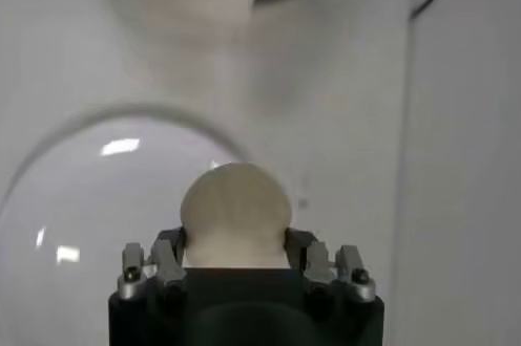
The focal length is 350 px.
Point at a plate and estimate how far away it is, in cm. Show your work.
Position in the image: (78, 222)
Edge pixels: (16, 328), (162, 120)
Size in the image = √((162 − 16)² + (328 − 120)²) = 254 px
Actual size ≈ 27.8 cm
Depth = focal length × actual size ÷ size in the image = 350 × 27.8 ÷ 254 = 38.3 cm
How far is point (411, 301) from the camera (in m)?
0.483
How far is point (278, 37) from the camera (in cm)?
46.5
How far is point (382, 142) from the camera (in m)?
0.490
